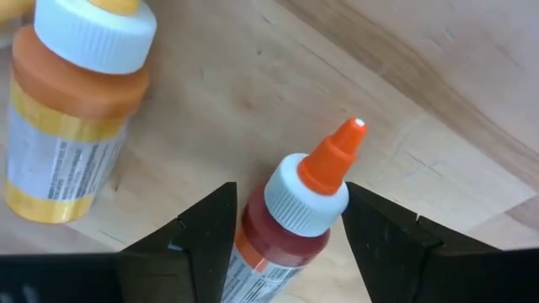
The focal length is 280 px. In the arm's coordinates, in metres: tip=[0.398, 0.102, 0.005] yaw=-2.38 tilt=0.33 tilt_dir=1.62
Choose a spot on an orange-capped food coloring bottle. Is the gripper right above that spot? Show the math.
Orange-capped food coloring bottle: pixel (295, 207)
Spot straight below the gripper: (296, 197)
Error right in the picture ≈ 0.002 m
Error up in the picture ≈ 0.013 m, ignoring height (the point only appears below the landing spot because of the viewpoint)
Picture right, in the arm's axes = (cos(yaw), sin(yaw)) = (cos(-2.38), sin(-2.38)) = (-0.724, -0.690)
Picture up, in the arm's axes = (-sin(yaw), cos(yaw)) = (0.690, -0.724)
Move = error right × picture right + error up × picture up = 0.002 × (-0.724, -0.690) + 0.013 × (0.690, -0.724) = (0.008, -0.011) m
New position = tip + move = (0.398, 0.102) + (0.008, -0.011) = (0.406, 0.091) m
Distance to move = √(0.008² + (-0.011)²) = 0.014 m
Lined up (within 0.02 m)? 0.014 < 0.02, so yes
